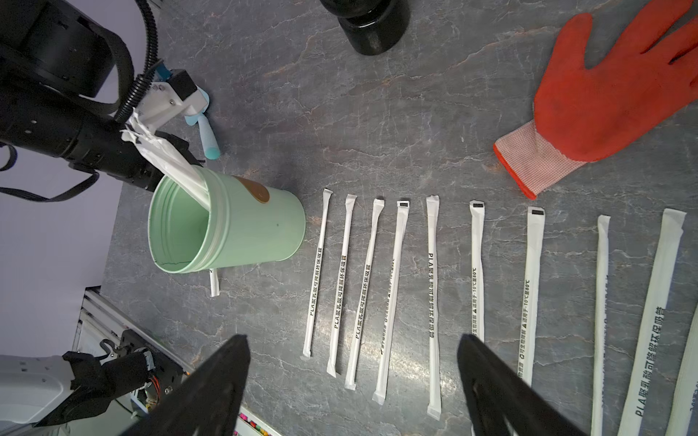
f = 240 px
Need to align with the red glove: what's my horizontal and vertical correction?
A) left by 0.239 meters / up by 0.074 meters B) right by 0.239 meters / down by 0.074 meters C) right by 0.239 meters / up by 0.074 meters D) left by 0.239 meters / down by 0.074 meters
C) right by 0.239 meters / up by 0.074 meters
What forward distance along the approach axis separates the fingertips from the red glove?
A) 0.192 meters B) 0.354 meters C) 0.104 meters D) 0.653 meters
A) 0.192 meters
